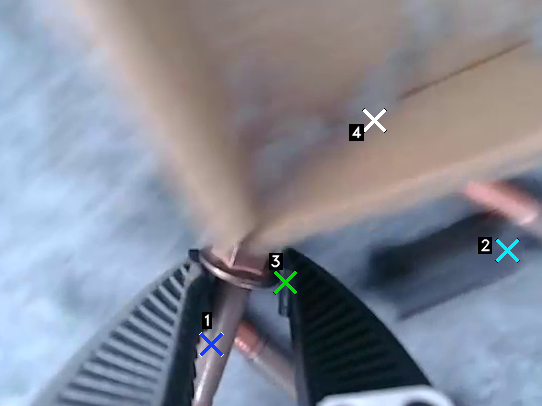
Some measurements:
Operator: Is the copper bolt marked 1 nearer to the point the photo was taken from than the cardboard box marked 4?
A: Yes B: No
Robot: B
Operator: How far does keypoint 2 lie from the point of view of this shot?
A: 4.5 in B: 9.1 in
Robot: A
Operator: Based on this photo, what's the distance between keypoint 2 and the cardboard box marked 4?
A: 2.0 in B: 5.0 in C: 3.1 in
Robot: A
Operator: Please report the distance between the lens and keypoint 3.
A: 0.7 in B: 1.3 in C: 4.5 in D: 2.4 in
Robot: C
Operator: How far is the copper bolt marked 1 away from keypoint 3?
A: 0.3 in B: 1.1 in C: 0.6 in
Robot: B
